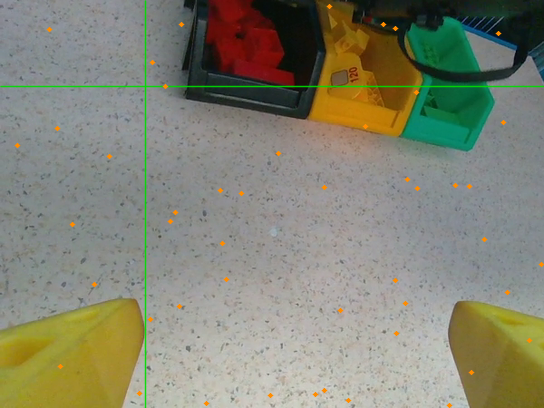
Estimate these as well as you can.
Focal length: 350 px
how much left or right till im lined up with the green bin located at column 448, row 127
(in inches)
7.3 to the right
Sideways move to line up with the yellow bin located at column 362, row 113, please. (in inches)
2.8 to the right
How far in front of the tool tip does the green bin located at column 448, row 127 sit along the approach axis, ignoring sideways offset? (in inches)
13.9
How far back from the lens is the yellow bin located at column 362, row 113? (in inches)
14.8
